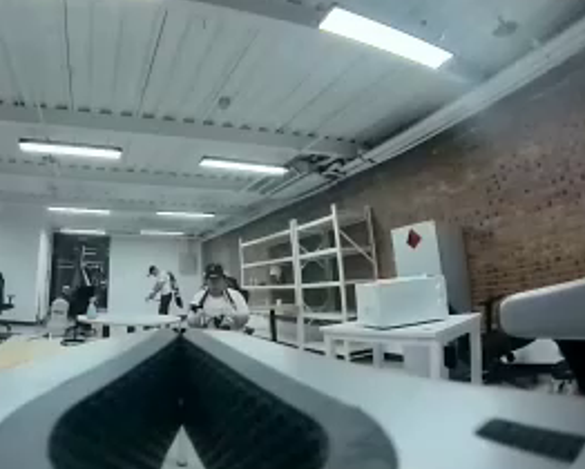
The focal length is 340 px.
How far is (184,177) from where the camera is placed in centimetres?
551.1

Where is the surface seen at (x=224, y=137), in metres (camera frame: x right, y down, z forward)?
(-0.788, -1.168, 3.927)

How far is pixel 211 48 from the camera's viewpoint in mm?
2481

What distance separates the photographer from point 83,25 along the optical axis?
187.2 cm

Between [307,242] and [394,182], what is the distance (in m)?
1.978

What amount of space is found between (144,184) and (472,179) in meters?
4.656

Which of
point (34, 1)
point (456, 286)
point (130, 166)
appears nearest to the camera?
point (34, 1)

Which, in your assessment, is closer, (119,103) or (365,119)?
(119,103)

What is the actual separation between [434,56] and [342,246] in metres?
3.155

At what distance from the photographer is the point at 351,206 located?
5347 millimetres

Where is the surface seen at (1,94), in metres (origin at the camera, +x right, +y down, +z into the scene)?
(-2.918, -1.366, 2.377)

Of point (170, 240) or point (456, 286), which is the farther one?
point (170, 240)

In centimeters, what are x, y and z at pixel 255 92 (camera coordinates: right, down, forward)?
(-32.4, -144.7, 328.7)

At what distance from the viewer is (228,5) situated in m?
1.818

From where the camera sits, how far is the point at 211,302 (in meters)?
3.311

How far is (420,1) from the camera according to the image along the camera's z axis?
230.2cm

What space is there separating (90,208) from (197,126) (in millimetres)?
2964

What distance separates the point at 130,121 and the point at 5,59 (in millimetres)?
1537

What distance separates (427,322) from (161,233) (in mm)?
5332

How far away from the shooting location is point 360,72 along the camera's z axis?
318.6cm

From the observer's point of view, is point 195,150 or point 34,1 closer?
point 34,1

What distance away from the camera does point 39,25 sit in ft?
5.661

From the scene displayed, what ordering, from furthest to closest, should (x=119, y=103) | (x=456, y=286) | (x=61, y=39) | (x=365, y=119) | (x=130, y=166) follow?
(x=130, y=166) → (x=365, y=119) → (x=456, y=286) → (x=119, y=103) → (x=61, y=39)
